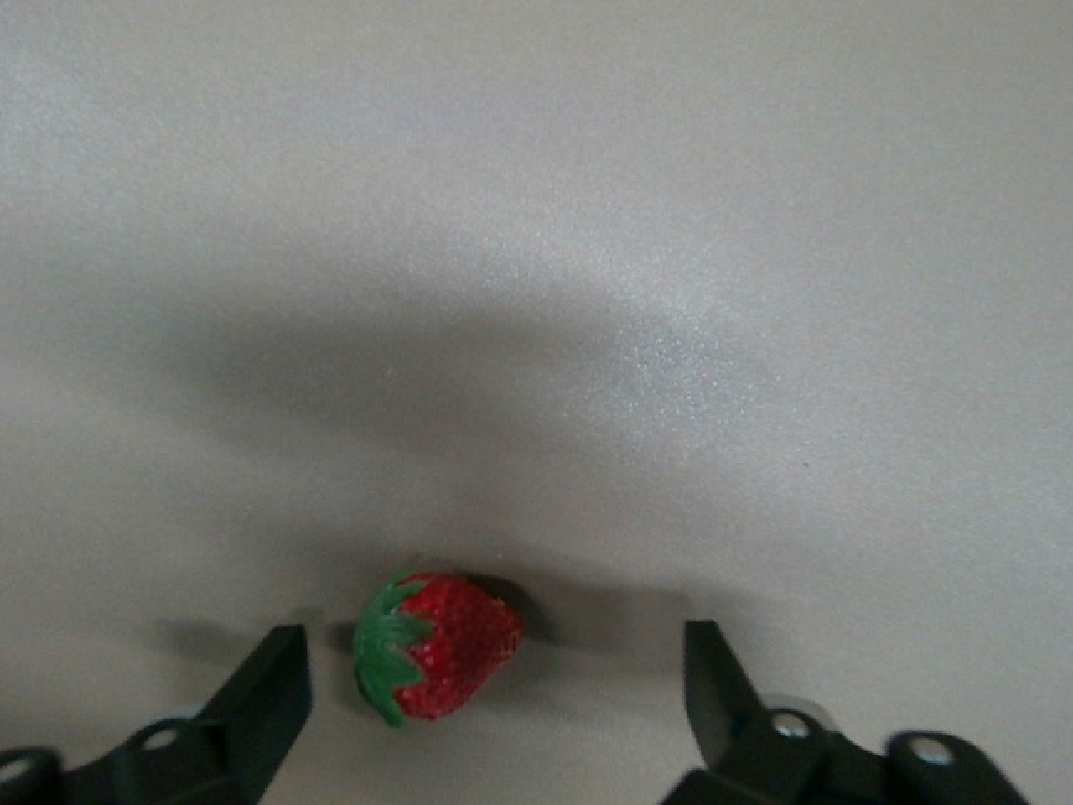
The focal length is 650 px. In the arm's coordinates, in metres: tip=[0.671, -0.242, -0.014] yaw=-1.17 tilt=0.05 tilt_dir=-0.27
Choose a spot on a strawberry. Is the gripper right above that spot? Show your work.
Strawberry: at (440, 644)
Spot straight below the gripper: (498, 641)
Error right in the picture ≈ -0.011 m
Error up in the picture ≈ 0.012 m
Picture right, in the arm's axes = (cos(yaw), sin(yaw)) = (cos(-1.17), sin(-1.17)) = (0.390, -0.921)
Picture up, in the arm's axes = (-sin(yaw), cos(yaw)) = (0.921, 0.390)
Move = error right · picture right + error up · picture up = -0.011 · (0.390, -0.921) + 0.012 · (0.921, 0.390) = (0.007, 0.015) m
New position = tip + move = (0.671, -0.242) + (0.007, 0.015) = (0.678, -0.227) m
Length of the move = √(0.007² + 0.015²) = 0.017 m
Lined up (within 0.02 m)? 0.017 < 0.02, so yes
